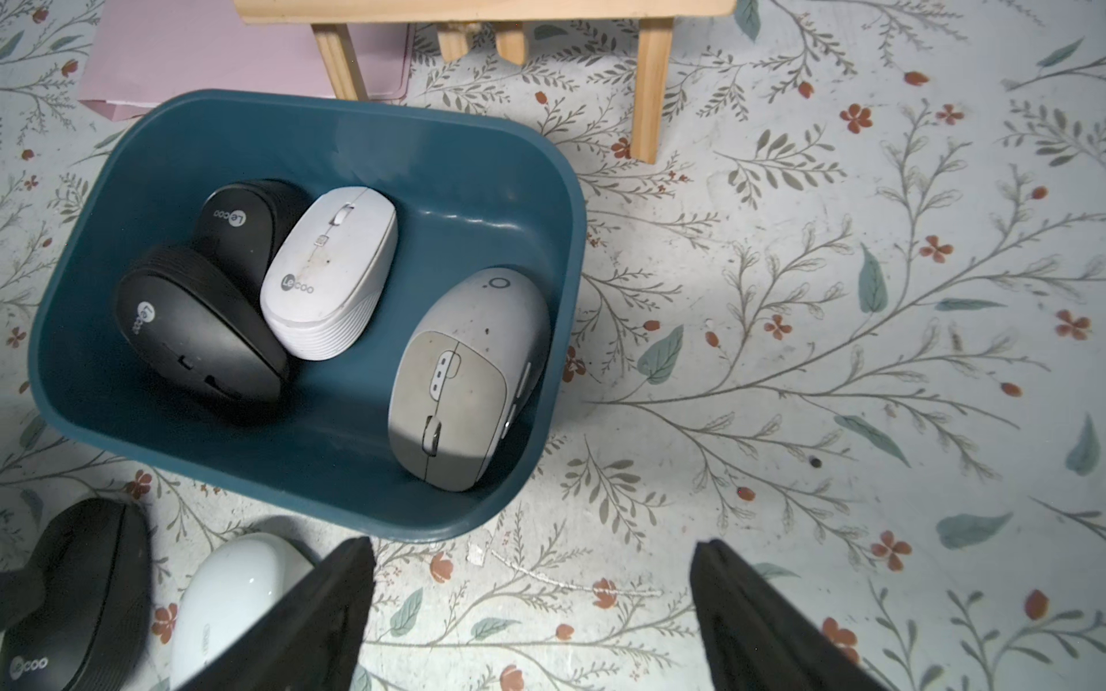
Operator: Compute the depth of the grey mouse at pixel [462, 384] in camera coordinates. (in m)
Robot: Roughly 0.171 m
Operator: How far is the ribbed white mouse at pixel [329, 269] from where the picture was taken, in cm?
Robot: Roughly 20.5 cm
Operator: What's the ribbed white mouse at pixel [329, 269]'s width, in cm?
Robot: Roughly 6.2 cm
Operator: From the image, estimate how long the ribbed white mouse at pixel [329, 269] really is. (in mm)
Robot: Roughly 96 mm
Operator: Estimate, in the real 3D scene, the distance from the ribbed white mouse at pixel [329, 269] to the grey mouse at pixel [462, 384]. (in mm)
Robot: Roughly 99 mm
